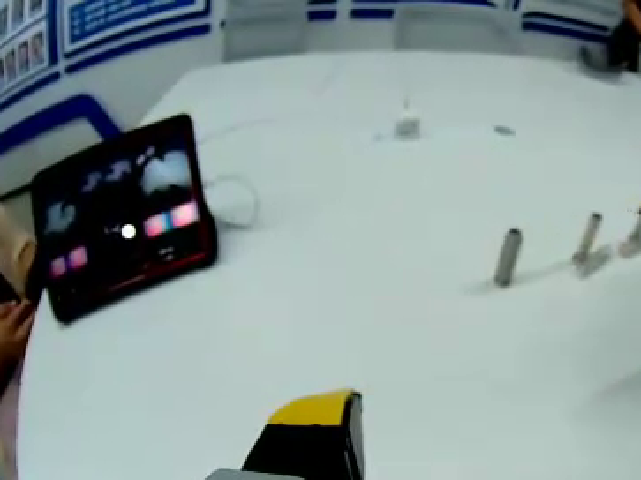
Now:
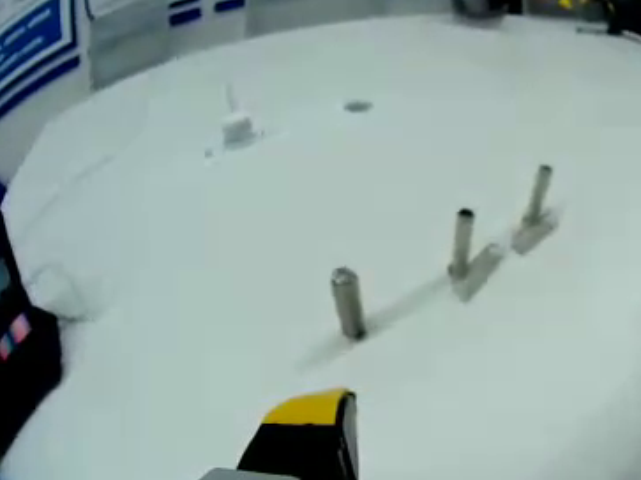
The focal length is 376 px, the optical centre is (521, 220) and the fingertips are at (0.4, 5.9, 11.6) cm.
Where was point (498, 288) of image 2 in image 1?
[607, 277]
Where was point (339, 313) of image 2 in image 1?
[499, 263]
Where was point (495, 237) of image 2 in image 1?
[609, 241]
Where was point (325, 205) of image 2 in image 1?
[483, 196]
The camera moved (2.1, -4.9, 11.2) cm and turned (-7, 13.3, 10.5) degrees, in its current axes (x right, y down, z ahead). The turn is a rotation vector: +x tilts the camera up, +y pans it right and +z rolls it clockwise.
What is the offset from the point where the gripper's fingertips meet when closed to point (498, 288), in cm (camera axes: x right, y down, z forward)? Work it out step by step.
In image 1: (607, 277)
Lens distortion: small
Without the rotation = (607, 277) rotated by (7, -13.3, -10.5) degrees = (523, 222)
Parallax in y = 222 - 288 = -66 px
Pixels from centre = 222 - 220 = 2 px
Depth = (focal length * move down - pixels from centre * move ahead) / parallax = (376 * (-4.9) - 2 * 11.2) / (-66) = (-1842.4 - 22.4) / (-66) = -1864.8 / (-66) = 28.3 cm
Right of the camera = (x - centre x) * depth / focal length = (498 - 521) * 28.3 / 376 = -1.7 cm
Down from the camera = (y - centre y) * depth / focal length = (288 - 220) * 28.3 / 376 = 5.1 cm
From the fingertips = (right, down, depth) - fingertips = (-1.7, 5.1, 28.3) - (0.4, 5.9, 11.6) = (-2.1, -0.8, 16.7) cm
Between the fingers? no
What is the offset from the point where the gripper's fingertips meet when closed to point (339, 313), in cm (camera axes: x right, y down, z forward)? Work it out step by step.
In image 1: (499, 263)
Lens distortion: too large to triangulate
Estimated depth ≈ 19.9 cm
Right of the camera ≈ -10.7 cm
Down from the camera ≈ 5.5 cm
From the fingertips = (right, down, depth) - fingertips = (-10.7, 5.5, 19.9) - (0.4, 5.9, 11.6) = (-11.1, -0.4, 8.3) cm
Between the fingers? no
